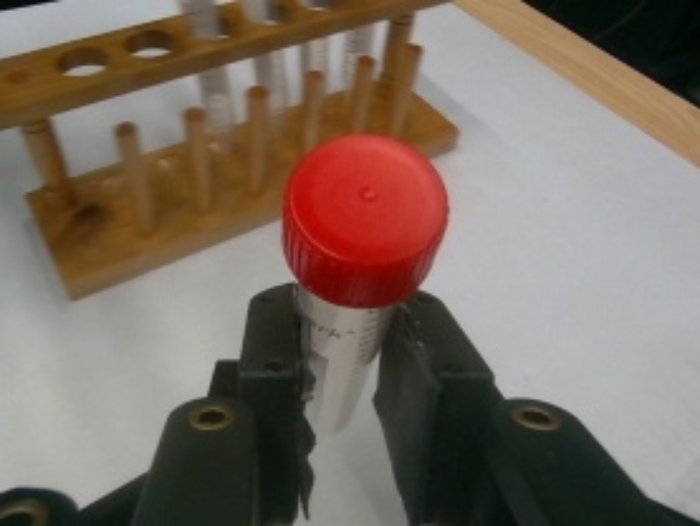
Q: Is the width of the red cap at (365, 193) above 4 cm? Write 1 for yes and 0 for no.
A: 0
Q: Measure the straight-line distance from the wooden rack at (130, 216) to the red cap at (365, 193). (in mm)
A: 229 mm
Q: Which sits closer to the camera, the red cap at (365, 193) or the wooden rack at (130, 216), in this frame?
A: That's the red cap.
